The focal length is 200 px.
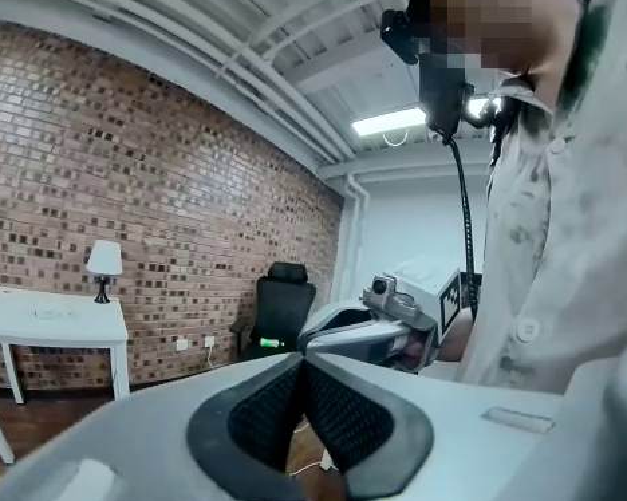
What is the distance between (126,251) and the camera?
33.75 inches

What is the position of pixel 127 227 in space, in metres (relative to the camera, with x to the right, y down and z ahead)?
(-1.013, -0.142, 0.856)

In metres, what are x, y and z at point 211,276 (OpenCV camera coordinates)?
(-0.717, 0.180, 1.303)

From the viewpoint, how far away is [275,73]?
1.049 meters

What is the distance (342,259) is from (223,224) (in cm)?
164.7

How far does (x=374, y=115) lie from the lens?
120.2cm

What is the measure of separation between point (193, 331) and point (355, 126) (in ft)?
6.032

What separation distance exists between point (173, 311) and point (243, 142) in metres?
1.327

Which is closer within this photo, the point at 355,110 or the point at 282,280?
the point at 282,280

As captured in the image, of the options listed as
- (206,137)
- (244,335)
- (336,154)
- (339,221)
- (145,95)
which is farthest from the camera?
(339,221)

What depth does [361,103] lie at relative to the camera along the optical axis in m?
1.609

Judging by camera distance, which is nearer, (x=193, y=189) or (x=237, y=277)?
(x=193, y=189)

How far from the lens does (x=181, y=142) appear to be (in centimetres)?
104.6

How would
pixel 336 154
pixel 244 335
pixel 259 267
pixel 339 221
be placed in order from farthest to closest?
pixel 339 221 → pixel 336 154 → pixel 259 267 → pixel 244 335

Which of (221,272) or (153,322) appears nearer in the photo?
(153,322)

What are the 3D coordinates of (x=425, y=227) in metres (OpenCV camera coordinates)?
(1.187, -0.255, 2.014)

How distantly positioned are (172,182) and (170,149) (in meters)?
0.213

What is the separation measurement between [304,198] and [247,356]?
1.568 m

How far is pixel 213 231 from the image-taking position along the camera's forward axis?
1299 millimetres

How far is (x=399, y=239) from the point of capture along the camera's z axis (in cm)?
213.0

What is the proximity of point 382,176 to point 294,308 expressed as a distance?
157.5 cm

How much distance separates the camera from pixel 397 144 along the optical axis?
207.4 centimetres

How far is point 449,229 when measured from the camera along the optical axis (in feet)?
6.184
